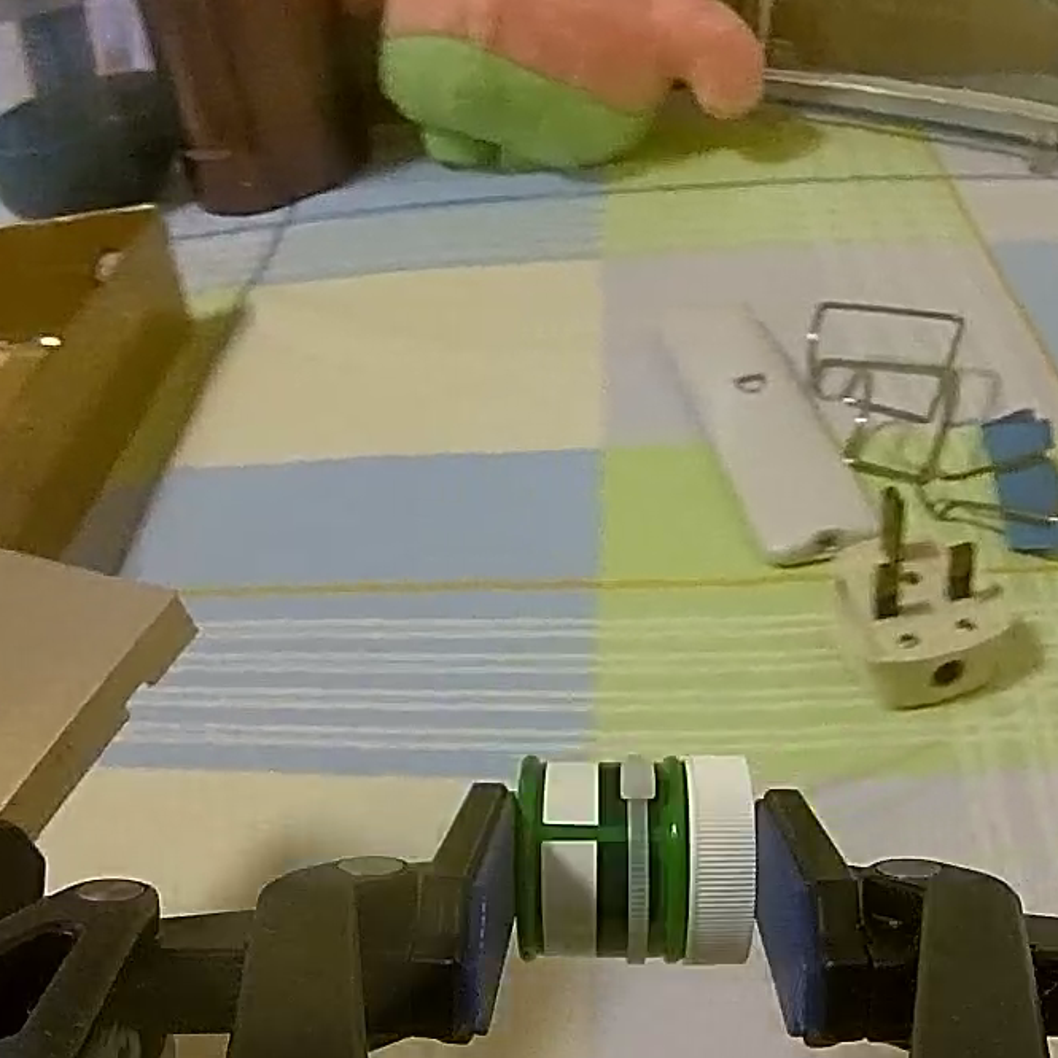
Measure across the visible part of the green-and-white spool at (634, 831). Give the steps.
Real span ≈ 2.4 cm
Edges: (634, 761), (634, 963)
Span in the image = 963 − 761 = 202 px
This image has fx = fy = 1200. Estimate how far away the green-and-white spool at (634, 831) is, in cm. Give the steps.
Distance from the camera = focal length × real span ÷ span in the image = 1200 × 2.4 ÷ 202 = 14.3 cm
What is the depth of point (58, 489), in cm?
39.8
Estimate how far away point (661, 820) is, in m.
0.13
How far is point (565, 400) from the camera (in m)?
0.45
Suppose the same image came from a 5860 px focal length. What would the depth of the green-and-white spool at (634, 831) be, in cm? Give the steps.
Distance from the camera = focal length × real span ÷ span in the image = 5860 × 2.4 ÷ 202 = 69.6 cm
